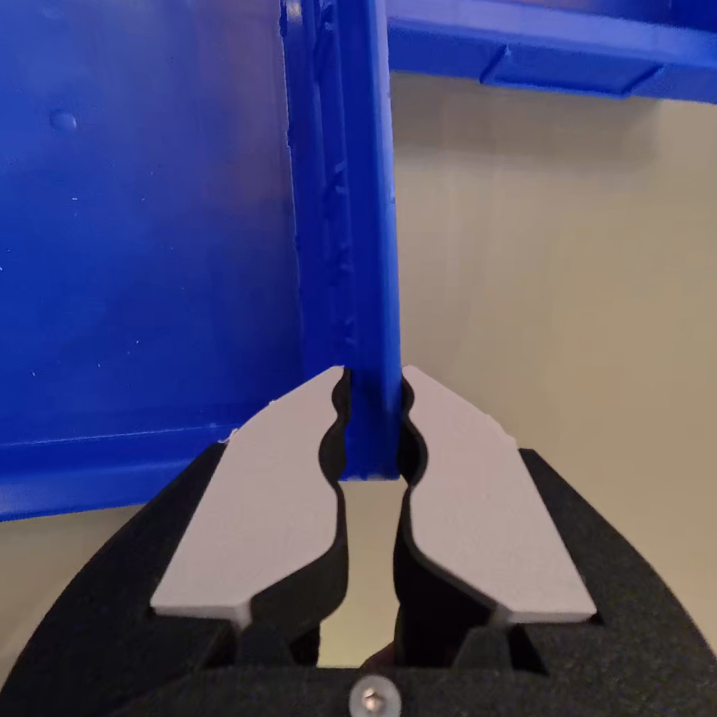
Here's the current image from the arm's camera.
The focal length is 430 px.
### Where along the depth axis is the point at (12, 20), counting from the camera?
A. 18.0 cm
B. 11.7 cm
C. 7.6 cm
A.

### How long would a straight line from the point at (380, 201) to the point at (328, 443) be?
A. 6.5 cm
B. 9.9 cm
A.

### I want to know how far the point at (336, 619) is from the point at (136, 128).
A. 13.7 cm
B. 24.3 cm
B.

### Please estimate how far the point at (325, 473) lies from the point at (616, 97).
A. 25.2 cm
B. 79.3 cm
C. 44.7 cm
A.

